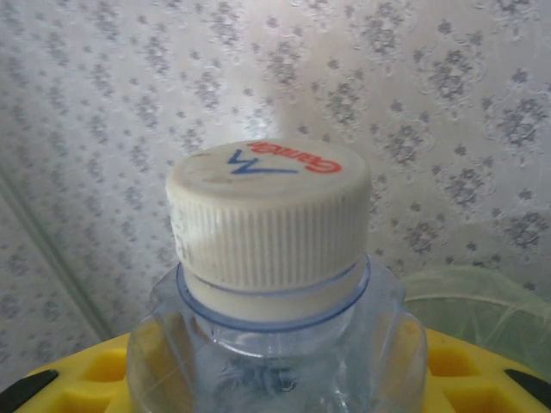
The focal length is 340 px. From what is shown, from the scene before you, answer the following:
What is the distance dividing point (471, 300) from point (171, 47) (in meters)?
0.471

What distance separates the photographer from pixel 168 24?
43.4cm

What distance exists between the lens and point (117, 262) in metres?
0.722

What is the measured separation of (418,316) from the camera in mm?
369

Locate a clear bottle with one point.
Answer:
(271, 231)

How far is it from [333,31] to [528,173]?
0.263m

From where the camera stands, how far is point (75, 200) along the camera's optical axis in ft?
2.212

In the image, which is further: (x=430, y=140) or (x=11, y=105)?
(x=11, y=105)

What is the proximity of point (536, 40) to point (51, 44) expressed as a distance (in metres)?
0.634

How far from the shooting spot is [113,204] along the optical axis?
63.7 cm

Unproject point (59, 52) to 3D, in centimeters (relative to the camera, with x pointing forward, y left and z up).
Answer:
(51.6, 33.7, 24.1)

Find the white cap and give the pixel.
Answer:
[271, 249]

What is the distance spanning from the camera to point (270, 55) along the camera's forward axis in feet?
1.326

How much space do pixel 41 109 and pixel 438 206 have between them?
0.663 meters

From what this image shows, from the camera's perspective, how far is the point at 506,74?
32.9 cm

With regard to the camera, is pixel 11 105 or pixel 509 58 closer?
pixel 509 58

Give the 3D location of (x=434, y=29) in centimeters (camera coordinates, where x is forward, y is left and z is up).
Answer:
(33.4, -15.8, 17.8)

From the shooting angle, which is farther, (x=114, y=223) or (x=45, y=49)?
(x=114, y=223)

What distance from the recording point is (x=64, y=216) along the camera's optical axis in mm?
713
